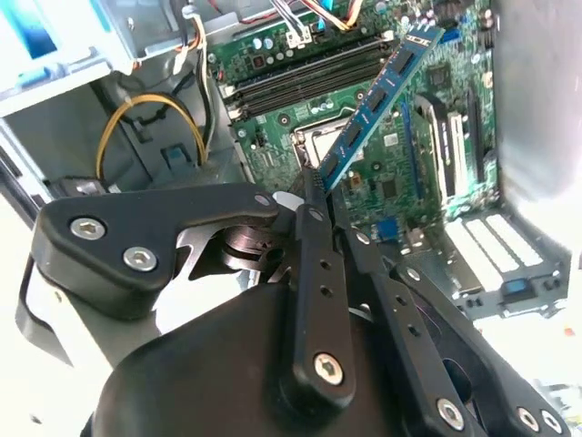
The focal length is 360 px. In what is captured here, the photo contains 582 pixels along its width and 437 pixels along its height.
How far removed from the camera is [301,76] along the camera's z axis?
12.65 inches

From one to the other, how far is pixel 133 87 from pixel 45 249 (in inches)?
12.41

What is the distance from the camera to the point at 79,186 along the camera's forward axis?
22.8cm

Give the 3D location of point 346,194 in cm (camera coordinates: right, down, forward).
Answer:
(6.1, -2.3, 38.8)

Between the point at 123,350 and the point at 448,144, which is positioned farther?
the point at 448,144

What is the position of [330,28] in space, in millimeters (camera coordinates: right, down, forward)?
(32, -147, 283)

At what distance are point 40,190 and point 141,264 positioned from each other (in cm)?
19.0

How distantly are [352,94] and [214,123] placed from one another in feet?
0.437

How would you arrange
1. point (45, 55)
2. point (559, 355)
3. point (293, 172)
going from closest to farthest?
point (45, 55) → point (293, 172) → point (559, 355)

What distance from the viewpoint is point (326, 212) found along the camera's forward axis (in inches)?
5.15

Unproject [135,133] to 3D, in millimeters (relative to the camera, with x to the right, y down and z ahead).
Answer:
(-156, -83, 363)

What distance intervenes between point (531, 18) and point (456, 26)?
6.0 cm

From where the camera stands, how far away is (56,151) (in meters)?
0.245

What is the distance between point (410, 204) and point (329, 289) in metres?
0.333

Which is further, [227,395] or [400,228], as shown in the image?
[400,228]

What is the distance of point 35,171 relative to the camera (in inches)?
8.50

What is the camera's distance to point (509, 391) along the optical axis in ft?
0.276

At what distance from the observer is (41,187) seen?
21.6 cm

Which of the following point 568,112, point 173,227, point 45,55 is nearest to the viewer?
point 173,227

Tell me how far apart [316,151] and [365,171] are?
5.7 centimetres

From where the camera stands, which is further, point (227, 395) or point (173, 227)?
point (173, 227)

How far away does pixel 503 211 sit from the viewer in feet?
1.271

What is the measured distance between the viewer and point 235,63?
32.0 cm
